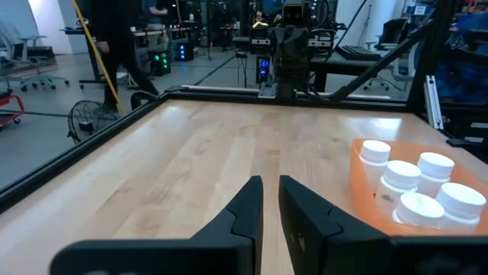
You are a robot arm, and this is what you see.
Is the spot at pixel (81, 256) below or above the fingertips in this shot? below
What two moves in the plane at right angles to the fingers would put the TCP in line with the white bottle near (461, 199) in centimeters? right 19.7 centimeters, down 7.9 centimeters
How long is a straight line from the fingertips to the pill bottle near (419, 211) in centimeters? 19.2 centimeters
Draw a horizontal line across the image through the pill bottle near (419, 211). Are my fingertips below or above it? above
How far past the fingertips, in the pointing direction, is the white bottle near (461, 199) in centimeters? 10.6 centimeters
